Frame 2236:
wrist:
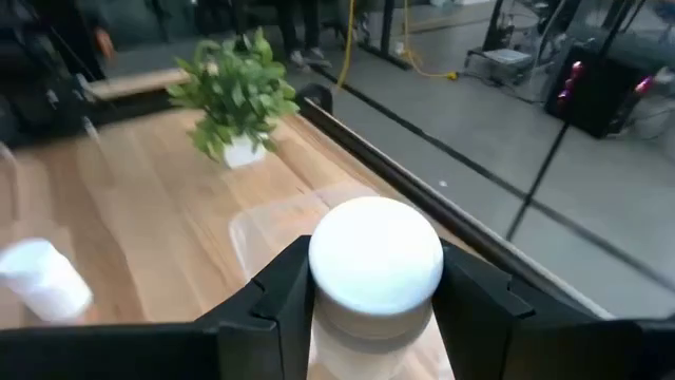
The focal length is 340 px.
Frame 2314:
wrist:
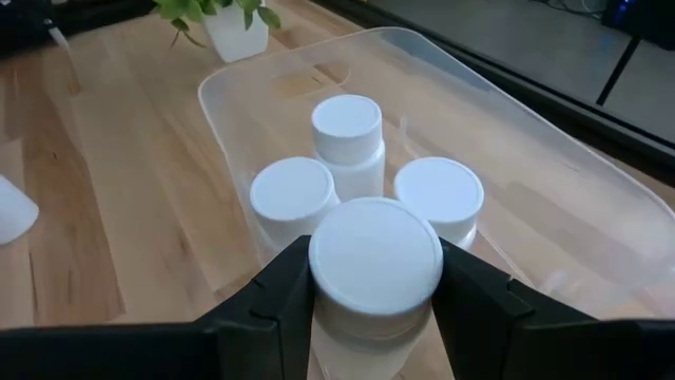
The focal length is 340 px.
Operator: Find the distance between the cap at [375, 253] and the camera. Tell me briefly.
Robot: The cap at [375, 253] appears at a camera distance of 0.08 meters.
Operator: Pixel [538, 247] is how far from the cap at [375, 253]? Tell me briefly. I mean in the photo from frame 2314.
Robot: The straight-line distance between the cap at [375, 253] and pixel [538, 247] is 0.16 meters.
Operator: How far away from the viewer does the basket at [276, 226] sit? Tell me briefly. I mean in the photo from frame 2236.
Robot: Relative to the camera, the basket at [276, 226] sits at a depth of 0.41 meters.
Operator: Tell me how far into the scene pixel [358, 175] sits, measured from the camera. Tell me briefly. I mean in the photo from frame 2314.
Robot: Pixel [358, 175] is at a depth of 0.18 meters.
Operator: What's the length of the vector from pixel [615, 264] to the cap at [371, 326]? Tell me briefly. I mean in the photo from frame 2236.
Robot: Straight-line distance, pixel [615, 264] to the cap at [371, 326]: 1.93 meters.
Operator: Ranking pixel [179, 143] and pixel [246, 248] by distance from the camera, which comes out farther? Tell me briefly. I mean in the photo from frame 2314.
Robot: Ranking pixel [179, 143] and pixel [246, 248] by depth, the farther comes out as pixel [179, 143].
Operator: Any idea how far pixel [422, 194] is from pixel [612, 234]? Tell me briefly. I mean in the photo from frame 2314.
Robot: The actual distance between pixel [422, 194] and pixel [612, 234] is close to 0.15 meters.
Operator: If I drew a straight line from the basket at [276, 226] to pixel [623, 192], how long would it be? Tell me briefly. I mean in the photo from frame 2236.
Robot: Taking depth into account, the basket at [276, 226] and pixel [623, 192] are 2.29 meters apart.
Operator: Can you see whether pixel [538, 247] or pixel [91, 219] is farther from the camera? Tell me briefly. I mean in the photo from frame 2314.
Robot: Between pixel [538, 247] and pixel [91, 219], the more distant from the lens is pixel [91, 219].
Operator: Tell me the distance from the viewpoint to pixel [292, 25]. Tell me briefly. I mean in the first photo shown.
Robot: The distance between the lens and pixel [292, 25] is 2.94 meters.
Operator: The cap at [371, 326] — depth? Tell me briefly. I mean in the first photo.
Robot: The cap at [371, 326] lies at roughly 0.08 meters from the camera.
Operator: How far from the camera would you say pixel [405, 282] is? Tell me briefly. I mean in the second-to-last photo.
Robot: Pixel [405, 282] is at a depth of 0.08 meters.
